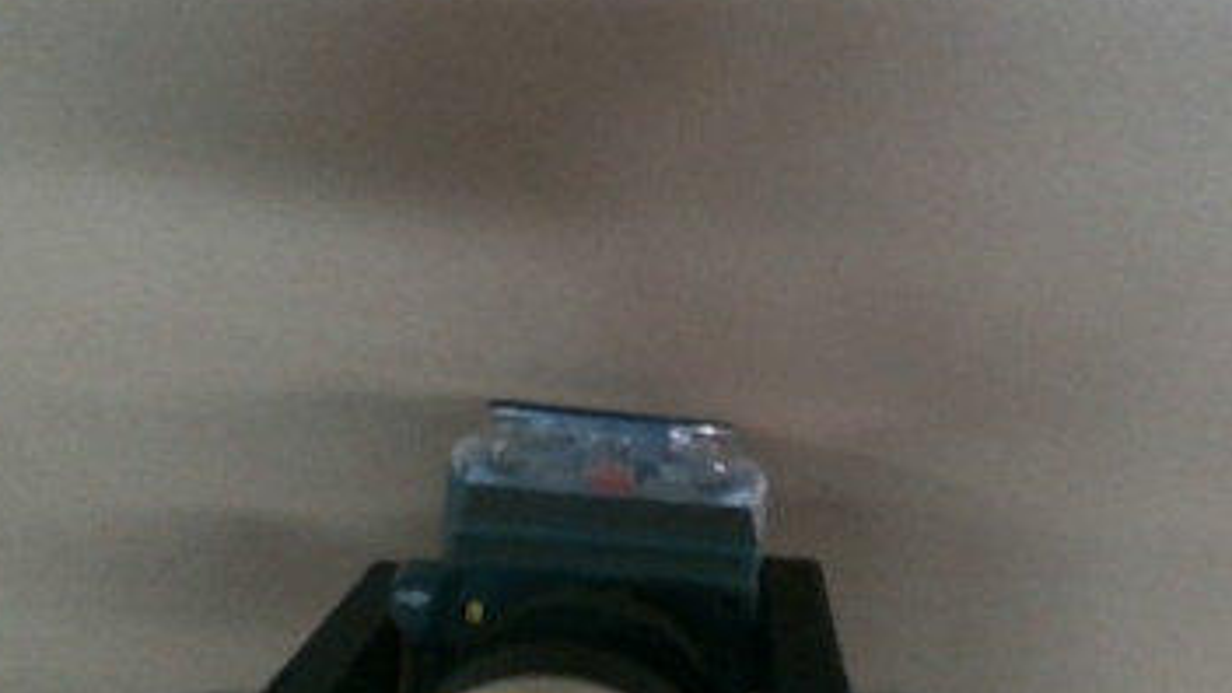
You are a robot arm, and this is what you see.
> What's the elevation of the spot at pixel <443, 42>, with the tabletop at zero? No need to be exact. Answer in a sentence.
The spot at pixel <443, 42> is 0 millimeters above the tabletop.
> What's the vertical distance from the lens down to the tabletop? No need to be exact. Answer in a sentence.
The lens's height over the tabletop is 163 millimeters.
